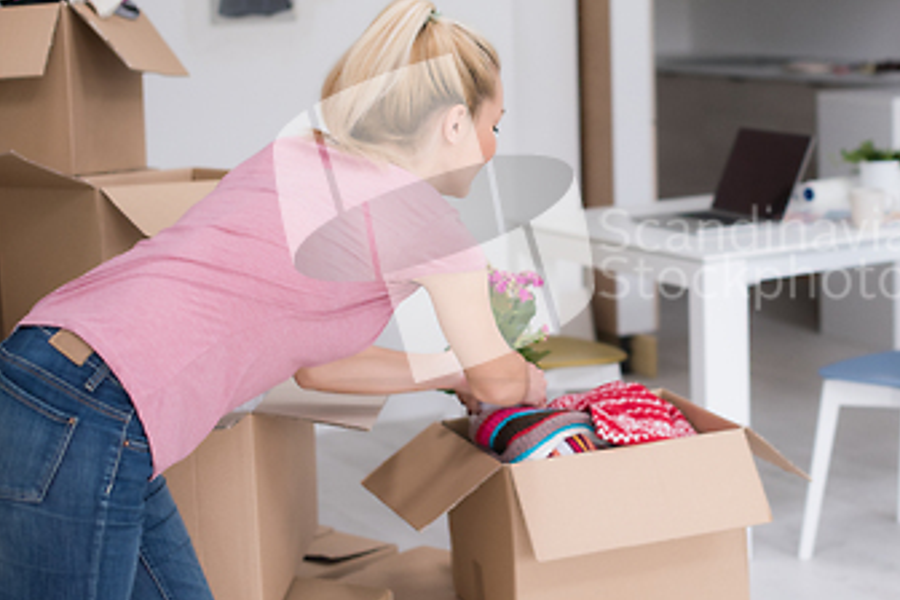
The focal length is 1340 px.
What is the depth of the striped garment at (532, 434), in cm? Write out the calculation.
Endpoints: (475, 440), (592, 422)
Actual size ~ 16.2 cm
Size in the image = sqrt((592 - 475)**2 + (440 - 422)**2) = 118 px
Distance from the camera = focal length * actual size / size in the image = 1340 * 16.2 / 118 = 184.0 cm
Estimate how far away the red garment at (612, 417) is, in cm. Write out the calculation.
Endpoints: (549, 403), (694, 433)
Actual size ~ 21.0 cm
Size in the image = sqrt((694 - 549)**2 + (433 - 403)**2) = 148 px
Distance from the camera = focal length * actual size / size in the image = 1340 * 21.0 / 148 = 190.1 cm
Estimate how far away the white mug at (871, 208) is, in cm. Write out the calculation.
Endpoints: (868, 187), (868, 229)
Actual size ~ 9.4 cm
Size in the image = 229 - 187 = 42 px
Distance from the camera = focal length * actual size / size in the image = 1340 * 9.4 / 42 = 299.9 cm
